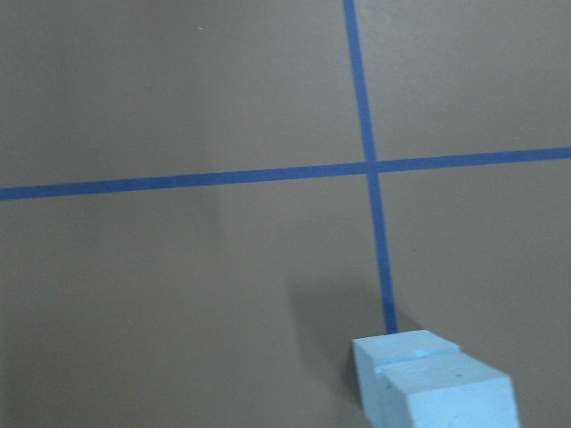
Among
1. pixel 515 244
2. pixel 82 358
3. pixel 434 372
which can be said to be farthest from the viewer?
pixel 515 244

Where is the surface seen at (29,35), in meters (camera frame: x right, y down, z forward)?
(-0.215, -0.152, 0.347)

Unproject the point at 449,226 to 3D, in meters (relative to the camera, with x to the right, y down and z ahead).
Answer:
(0.139, 0.009, 0.352)

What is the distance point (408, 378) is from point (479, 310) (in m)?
0.135

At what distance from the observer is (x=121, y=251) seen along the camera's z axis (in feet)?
1.102

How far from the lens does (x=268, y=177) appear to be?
347 millimetres

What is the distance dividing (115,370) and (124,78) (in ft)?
0.784

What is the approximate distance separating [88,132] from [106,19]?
9.9 cm

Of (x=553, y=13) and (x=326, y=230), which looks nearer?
(x=326, y=230)

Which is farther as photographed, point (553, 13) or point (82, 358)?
point (553, 13)

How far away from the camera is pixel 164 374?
33.0cm

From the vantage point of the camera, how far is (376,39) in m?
0.361

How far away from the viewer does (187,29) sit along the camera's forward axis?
35.4 centimetres

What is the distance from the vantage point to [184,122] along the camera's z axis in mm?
347

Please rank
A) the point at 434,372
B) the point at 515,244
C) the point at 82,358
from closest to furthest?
the point at 434,372
the point at 82,358
the point at 515,244

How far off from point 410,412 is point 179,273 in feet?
0.656

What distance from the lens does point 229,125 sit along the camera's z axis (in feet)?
1.145

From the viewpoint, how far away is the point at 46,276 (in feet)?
1.089

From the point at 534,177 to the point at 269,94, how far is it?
0.789ft

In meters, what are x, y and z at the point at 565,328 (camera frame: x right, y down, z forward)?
(0.237, 0.096, 0.350)

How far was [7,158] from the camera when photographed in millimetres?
338

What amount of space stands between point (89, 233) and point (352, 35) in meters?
0.278
